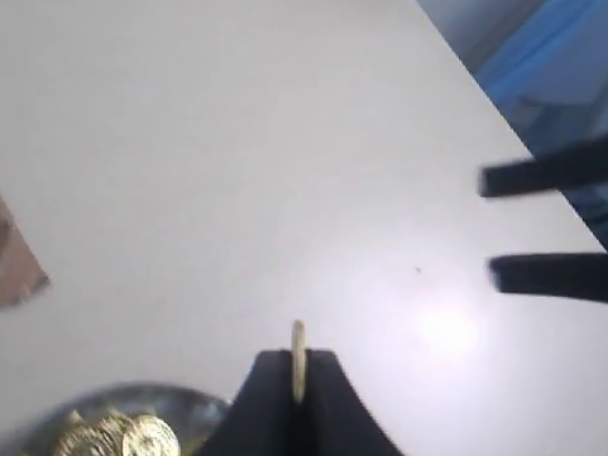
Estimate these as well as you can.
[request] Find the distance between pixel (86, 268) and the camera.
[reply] 395mm.
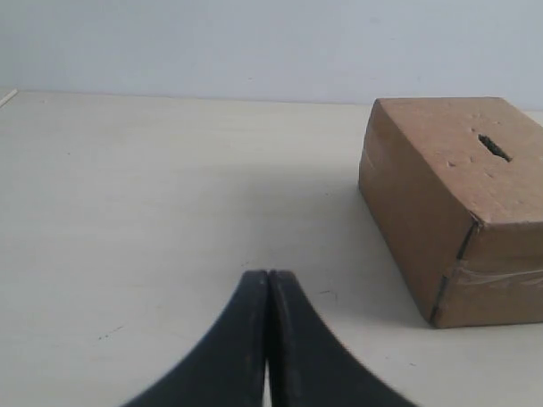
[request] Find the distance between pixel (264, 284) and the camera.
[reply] 106mm.
